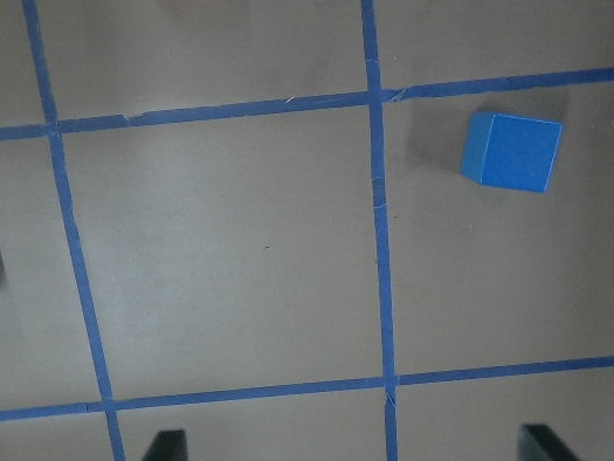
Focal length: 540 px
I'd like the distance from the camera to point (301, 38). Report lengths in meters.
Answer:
Depth: 0.399 m.
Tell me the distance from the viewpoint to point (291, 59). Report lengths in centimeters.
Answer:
It's roughly 40.3 cm from the lens.
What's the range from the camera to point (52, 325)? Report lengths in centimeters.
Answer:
The depth is 45.3 cm.
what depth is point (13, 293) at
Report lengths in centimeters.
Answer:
Around 44.6 cm.
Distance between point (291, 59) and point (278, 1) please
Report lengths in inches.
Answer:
Around 1.6 in.
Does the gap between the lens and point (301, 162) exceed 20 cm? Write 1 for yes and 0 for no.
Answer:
1
